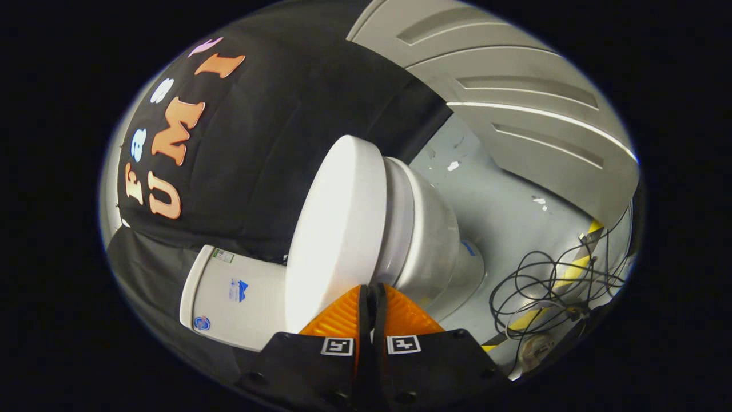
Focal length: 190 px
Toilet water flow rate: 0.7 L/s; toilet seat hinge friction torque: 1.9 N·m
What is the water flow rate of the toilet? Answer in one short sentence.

The toilet's water flow rate is 0.7 L/s.

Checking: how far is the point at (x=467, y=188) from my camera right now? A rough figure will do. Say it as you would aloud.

Sixty-three centimetres

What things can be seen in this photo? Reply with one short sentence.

There is a white toilet with a tank, a black backdrop with colorful letters, a grey floor, tangled black cables, yellow and black tape, light grey panels and a gripper with orange fingers.

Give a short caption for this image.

Robot gripper in front of a white toilet

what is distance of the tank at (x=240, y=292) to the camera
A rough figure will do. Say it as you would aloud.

Thirty-eight centimetres

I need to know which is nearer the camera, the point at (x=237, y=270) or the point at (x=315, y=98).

The point at (x=237, y=270)

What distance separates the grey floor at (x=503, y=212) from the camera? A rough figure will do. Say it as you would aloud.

Forty-eight centimetres

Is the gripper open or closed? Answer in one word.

Closed

